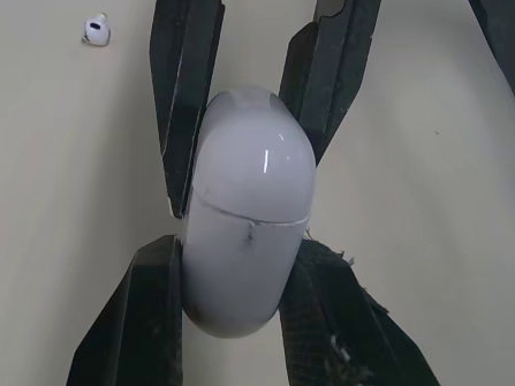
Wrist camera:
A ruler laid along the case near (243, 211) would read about 0.045 m.
